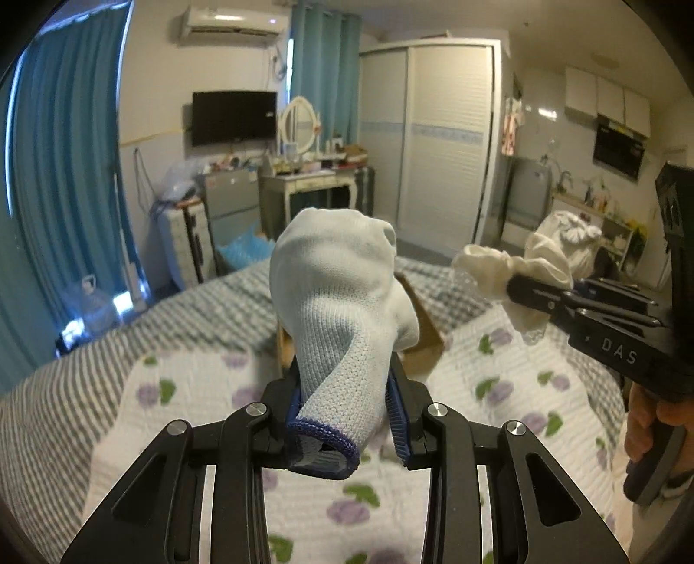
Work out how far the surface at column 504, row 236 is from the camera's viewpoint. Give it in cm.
roughly 285.7 cm
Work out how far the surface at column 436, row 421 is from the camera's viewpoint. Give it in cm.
roughly 7.1 cm
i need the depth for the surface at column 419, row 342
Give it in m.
roughly 0.408 m
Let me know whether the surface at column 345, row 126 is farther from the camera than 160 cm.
yep
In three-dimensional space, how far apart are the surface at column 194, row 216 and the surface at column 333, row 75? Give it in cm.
roughly 188.9 cm
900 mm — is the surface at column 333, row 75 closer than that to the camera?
nope
